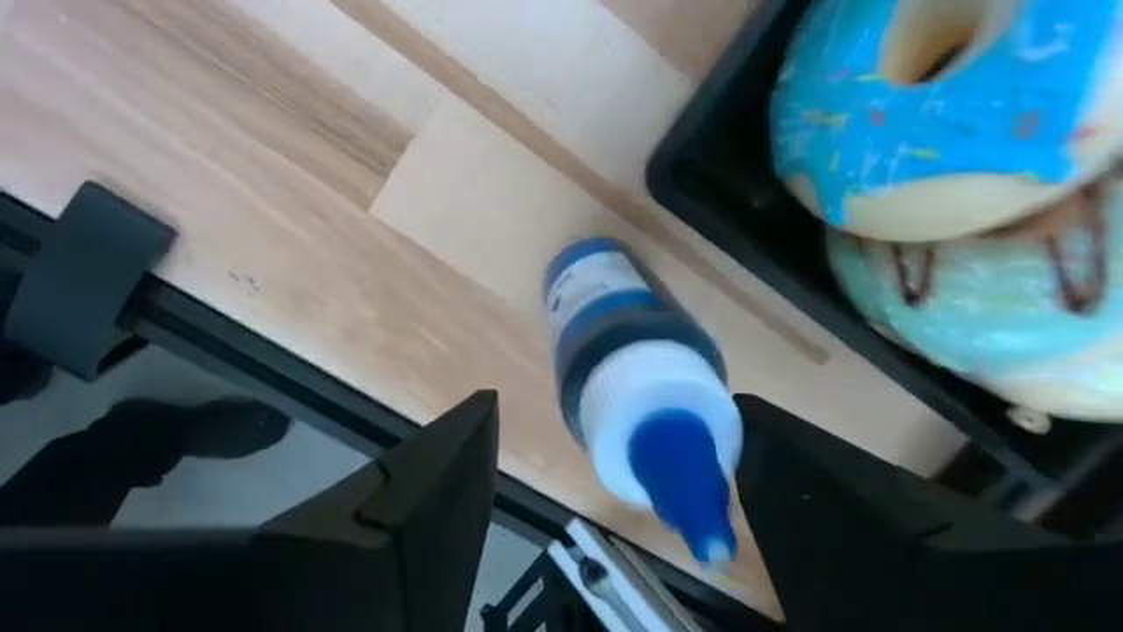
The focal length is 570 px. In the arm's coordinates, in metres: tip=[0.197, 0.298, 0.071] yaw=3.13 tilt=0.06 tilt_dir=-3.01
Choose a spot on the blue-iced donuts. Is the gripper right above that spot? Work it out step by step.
Blue-iced donuts: at (957, 104)
Spot straight below the gripper: (619, 415)
Error right in the image ≈ 0.066 m
Error up in the image ≈ 0.056 m
Image right, in the arm's axes = (cos(yaw), sin(yaw)) = (cos(3.13), sin(3.13)) = (-1.000, 0.012)
Image up, in the arm's axes = (-sin(yaw), cos(yaw)) = (-0.012, -1.000)
Move = error right * image right + error up * image up = 0.066 * (-1.000, 0.012) + 0.056 * (-0.012, -1.000) = (-0.067, -0.055) m
Goal = tip + move = (0.197, 0.298) + (-0.067, -0.055) = (0.130, 0.243) m
Distance to move = sqrt((-0.067)^2 + (-0.055)^2) = 0.087 m
Lined up (within 0.02 m)? 0.087 >= 0.02, so no
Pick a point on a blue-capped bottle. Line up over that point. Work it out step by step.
Blue-capped bottle: at (636, 395)
Spot straight below the gripper: (619, 415)
Error right in the image ≈ 0.002 m
Error up in the image ≈ 0.009 m
Image right, in the arm's axes = (cos(yaw), sin(yaw)) = (cos(3.13), sin(3.13)) = (-1.000, 0.012)
Image up, in the arm's axes = (-sin(yaw), cos(yaw)) = (-0.012, -1.000)
Move = error right * image right + error up * image up = 0.002 * (-1.000, 0.012) + 0.009 * (-0.012, -1.000) = (-0.002, -0.009) m
Goal = tip + move = (0.197, 0.298) + (-0.002, -0.009) = (0.195, 0.289) m
Distance to move = sqrt((-0.002)^2 + (-0.009)^2) = 0.009 m
Already lined up (within 0.02 m)? 0.009 < 0.02, so yes
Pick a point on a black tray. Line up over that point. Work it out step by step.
Black tray: at (755, 185)
Spot straight below the gripper: (619, 415)
Error right in the image ≈ 0.053 m
Error up in the image ≈ 0.034 m
Image right, in the arm's axes = (cos(yaw), sin(yaw)) = (cos(3.13), sin(3.13)) = (-1.000, 0.012)
Image up, in the arm's axes = (-sin(yaw), cos(yaw)) = (-0.012, -1.000)
Move = error right * image right + error up * image up = 0.053 * (-1.000, 0.012) + 0.034 * (-0.012, -1.000) = (-0.053, -0.033) m
Goal = tip + move = (0.197, 0.298) + (-0.053, -0.033) = (0.144, 0.265) m
Distance to move = sqrt((-0.053)^2 + (-0.033)^2) = 0.062 m
Already lined up (within 0.02 m)? 0.062 >= 0.02, so no
